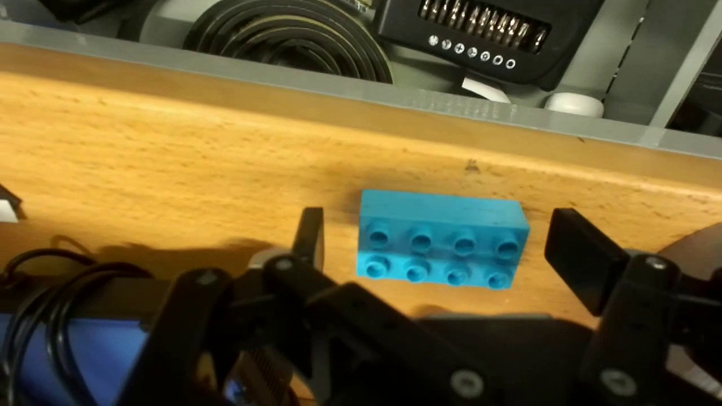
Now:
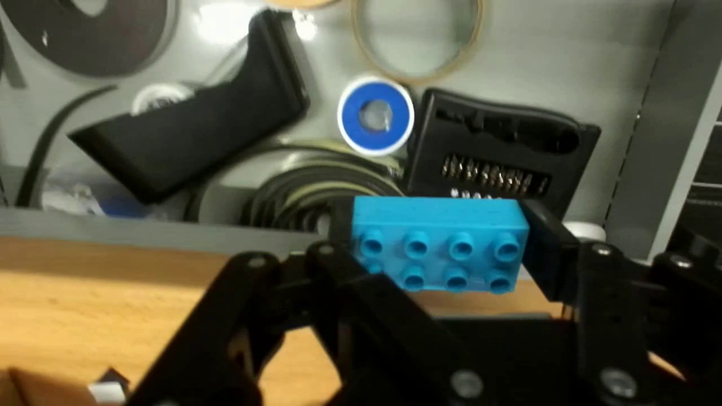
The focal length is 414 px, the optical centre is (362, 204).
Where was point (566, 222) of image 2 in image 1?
[559, 94]
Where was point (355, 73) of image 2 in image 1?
out of view
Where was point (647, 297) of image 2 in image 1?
on the gripper
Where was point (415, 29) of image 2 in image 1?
out of view
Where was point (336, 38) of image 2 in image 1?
out of view
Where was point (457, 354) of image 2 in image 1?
on the gripper
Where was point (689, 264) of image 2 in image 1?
on the gripper
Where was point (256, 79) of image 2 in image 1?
out of view
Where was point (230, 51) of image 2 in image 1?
out of view
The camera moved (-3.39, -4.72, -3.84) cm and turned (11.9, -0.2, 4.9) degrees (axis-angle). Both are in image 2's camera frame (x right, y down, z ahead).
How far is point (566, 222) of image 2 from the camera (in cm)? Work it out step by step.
Match in image 1: (559, 94)
Lens distortion: small
Without the rotation = (559, 94) rotated by (-11.9, 0.2, -4.9) degrees = (547, 167)
Parallax in y = 167 - 222 = -55 px
Pixels from centre = 167 - 204 = -37 px
Depth = (focal length * move down - pixels from centre * move ahead) / parallax = (414 * (-4.72) - (-37) * (-3.84)) / (-55) = (-1954.08 - 142.08) / (-55) = -2096.16 / (-55) = 38.1 cm
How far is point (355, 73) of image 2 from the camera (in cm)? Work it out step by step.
Match in image 1: out of view, so can't triangulate
Estimated depth: about 34.0 cm
